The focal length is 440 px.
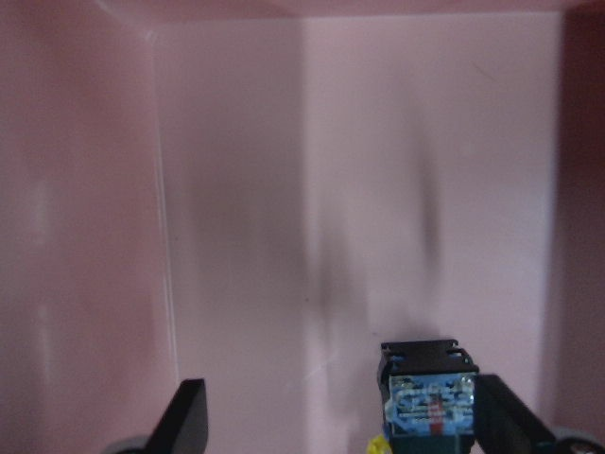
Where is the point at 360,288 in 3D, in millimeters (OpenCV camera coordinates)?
(23, 24, 177)

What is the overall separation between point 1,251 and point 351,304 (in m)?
0.119

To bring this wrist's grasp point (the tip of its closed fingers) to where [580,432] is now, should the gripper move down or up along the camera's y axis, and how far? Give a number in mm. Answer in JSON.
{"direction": "down", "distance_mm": 26}

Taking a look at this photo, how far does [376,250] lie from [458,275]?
0.034m

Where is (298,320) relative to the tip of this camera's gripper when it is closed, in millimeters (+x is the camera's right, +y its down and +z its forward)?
(-14, -21, 19)

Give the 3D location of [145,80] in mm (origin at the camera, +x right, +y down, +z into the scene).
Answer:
(-60, -56, 165)

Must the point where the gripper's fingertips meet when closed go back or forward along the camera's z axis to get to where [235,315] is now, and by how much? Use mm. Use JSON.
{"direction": "forward", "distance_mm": 19}

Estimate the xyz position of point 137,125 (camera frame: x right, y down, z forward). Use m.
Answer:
(-0.062, -0.038, 0.163)

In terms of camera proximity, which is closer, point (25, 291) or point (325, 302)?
point (25, 291)

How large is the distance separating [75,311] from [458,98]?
0.153 meters

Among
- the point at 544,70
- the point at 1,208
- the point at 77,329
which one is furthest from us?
the point at 544,70

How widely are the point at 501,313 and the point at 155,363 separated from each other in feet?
0.462

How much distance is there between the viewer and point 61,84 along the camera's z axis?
129 mm

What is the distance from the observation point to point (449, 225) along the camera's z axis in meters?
0.172

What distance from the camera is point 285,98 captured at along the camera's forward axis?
167 millimetres

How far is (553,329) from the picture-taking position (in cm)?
17.7

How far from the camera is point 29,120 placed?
119 millimetres

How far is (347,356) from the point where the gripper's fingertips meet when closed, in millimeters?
22

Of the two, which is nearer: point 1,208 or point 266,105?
point 1,208

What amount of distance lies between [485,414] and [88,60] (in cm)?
16.7

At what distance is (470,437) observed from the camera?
0.483ft

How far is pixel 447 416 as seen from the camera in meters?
0.146

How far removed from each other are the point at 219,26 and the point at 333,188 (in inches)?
2.91

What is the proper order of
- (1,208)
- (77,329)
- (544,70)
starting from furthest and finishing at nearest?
(544,70), (77,329), (1,208)

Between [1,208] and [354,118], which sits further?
[354,118]

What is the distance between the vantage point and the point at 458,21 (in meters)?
0.161

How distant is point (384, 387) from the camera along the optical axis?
0.154 m
